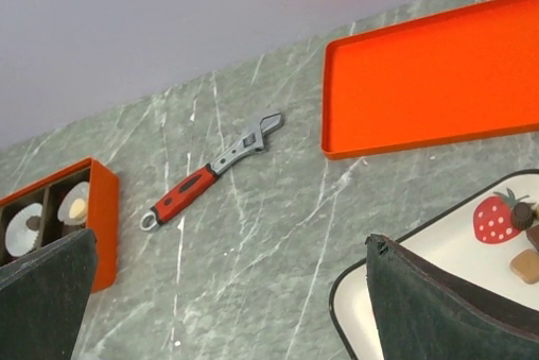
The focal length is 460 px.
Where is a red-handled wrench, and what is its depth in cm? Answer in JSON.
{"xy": [197, 182], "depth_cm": 64.8}
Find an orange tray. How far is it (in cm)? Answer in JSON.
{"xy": [503, 67], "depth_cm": 54.1}
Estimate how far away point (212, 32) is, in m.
0.72
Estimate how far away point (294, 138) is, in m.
0.63
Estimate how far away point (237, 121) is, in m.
0.69
